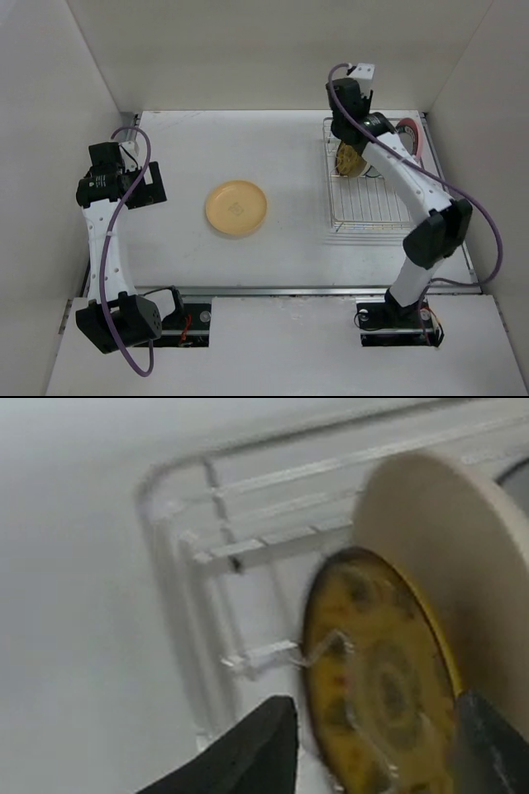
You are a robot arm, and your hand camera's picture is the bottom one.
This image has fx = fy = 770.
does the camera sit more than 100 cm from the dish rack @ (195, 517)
No.

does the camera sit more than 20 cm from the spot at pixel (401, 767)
Yes.

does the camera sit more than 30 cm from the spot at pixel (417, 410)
Yes.

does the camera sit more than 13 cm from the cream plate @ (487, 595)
Yes.

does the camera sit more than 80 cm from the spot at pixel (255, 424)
No.

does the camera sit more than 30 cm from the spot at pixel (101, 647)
Yes.

